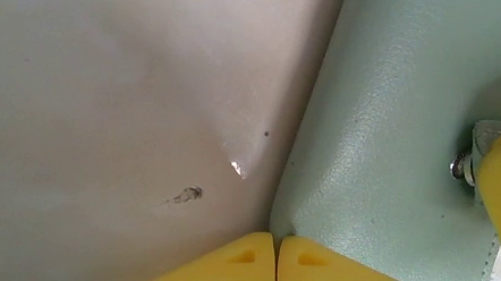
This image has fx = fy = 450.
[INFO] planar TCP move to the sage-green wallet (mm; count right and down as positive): [38, -49]
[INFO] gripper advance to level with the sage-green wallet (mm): 17
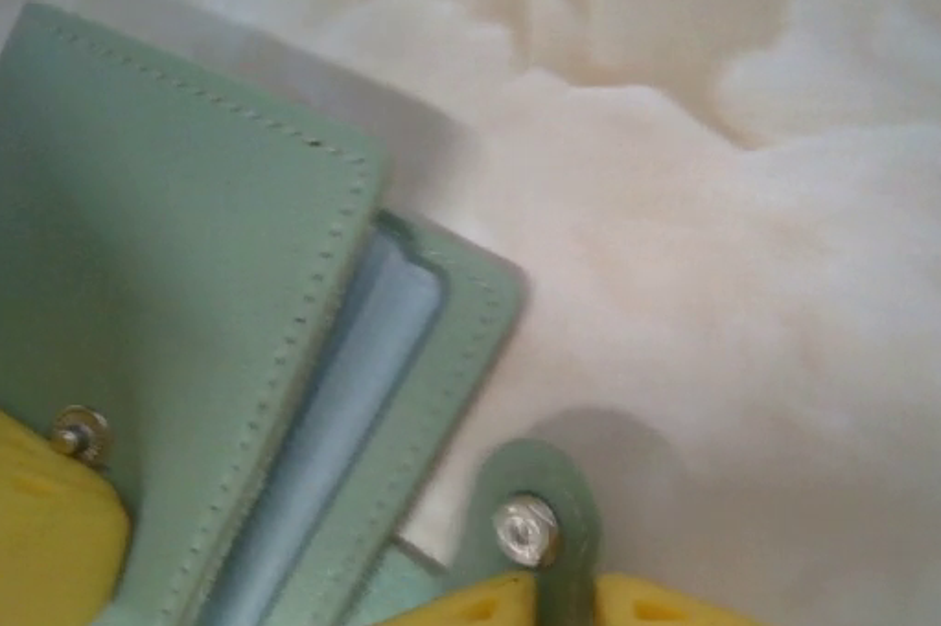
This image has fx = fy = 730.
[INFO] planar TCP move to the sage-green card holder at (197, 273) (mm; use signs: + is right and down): [-49, -39]
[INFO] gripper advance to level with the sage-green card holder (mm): 20
